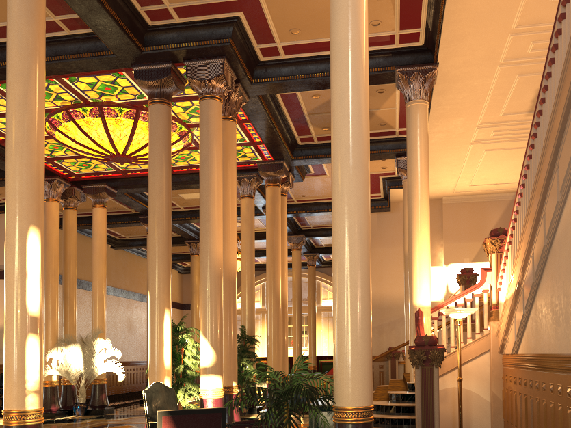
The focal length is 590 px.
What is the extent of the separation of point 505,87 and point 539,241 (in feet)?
19.3

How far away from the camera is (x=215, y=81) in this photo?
31.7 feet

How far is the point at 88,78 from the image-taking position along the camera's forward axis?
35.9ft

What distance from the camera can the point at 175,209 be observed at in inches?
778

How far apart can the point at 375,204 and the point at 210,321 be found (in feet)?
35.5

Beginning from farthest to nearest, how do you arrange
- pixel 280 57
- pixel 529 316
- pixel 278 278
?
pixel 278 278, pixel 280 57, pixel 529 316

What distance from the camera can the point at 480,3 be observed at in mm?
9114

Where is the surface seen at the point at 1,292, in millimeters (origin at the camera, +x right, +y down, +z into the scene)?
(-8897, 2489, 18928)

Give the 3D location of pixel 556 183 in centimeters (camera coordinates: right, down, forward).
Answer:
(268, -30, 596)

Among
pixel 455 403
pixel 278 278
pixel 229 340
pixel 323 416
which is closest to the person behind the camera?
pixel 323 416

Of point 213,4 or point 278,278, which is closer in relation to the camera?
point 213,4

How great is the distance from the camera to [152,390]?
23.9 feet

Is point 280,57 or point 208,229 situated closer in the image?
point 208,229

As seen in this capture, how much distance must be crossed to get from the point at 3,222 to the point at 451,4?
15604 mm

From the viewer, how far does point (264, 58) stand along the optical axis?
10.3 m

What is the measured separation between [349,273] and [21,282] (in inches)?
124

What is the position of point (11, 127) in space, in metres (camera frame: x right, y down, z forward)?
(-2.67, -0.80, 6.15)

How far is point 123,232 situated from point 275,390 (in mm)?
19131

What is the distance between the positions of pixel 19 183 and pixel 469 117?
381 inches

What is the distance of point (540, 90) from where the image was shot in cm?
660

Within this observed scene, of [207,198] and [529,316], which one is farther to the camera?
[207,198]

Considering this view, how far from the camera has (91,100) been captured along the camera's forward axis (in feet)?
38.6

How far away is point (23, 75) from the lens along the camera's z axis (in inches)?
247
